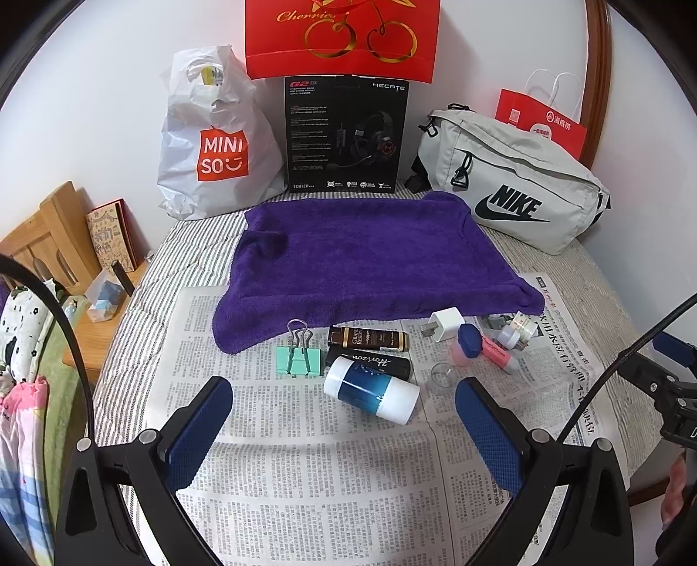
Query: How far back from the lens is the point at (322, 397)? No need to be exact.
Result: Approximately 0.23m.
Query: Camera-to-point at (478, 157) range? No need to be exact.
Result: Approximately 0.37m.
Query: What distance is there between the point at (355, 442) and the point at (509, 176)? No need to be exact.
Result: Approximately 0.46m.
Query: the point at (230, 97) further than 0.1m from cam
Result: Yes.
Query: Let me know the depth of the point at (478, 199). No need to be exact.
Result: Approximately 0.40m.
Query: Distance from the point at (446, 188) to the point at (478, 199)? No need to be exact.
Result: Approximately 0.06m.
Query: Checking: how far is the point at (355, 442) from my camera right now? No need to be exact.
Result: Approximately 0.20m.
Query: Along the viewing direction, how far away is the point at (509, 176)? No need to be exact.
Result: Approximately 0.36m.
